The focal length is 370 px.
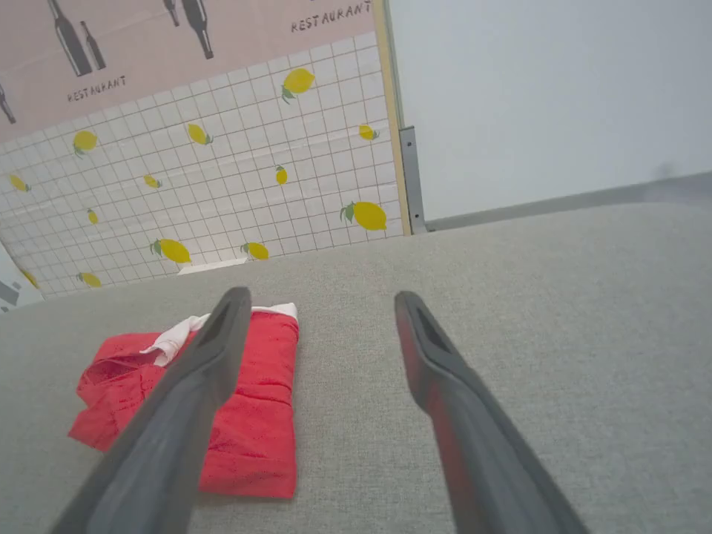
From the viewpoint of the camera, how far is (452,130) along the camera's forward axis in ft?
3.307

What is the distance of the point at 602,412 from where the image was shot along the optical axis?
228 mm

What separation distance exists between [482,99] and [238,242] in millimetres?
748

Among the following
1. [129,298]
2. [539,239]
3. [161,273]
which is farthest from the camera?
[161,273]

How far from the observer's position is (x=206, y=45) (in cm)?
78.0

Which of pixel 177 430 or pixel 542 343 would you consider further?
pixel 542 343

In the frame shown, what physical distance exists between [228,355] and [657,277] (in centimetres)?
36.7

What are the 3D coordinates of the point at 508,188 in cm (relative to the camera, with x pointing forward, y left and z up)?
(109.0, -42.5, 22.0)

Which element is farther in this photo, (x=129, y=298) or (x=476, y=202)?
(x=476, y=202)

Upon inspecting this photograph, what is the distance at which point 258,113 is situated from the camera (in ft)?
2.795

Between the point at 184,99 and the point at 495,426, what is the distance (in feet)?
3.215

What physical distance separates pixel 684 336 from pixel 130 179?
1101 mm

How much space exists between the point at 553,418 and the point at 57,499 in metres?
0.330

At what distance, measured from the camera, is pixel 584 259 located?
1.191 ft

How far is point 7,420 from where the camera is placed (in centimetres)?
29.4

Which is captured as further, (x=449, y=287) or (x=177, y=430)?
(x=449, y=287)

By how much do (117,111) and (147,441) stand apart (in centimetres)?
105.0

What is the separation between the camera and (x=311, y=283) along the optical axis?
410 millimetres

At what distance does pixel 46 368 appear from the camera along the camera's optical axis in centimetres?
35.2

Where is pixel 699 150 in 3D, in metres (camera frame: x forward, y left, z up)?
(1.037, -0.898, 0.307)

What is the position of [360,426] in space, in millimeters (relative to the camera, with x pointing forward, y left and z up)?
(242, -2, -104)

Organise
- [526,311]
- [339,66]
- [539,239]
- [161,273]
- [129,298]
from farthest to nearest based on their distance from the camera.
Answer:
1. [161,273]
2. [339,66]
3. [129,298]
4. [539,239]
5. [526,311]

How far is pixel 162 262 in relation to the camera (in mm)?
1066
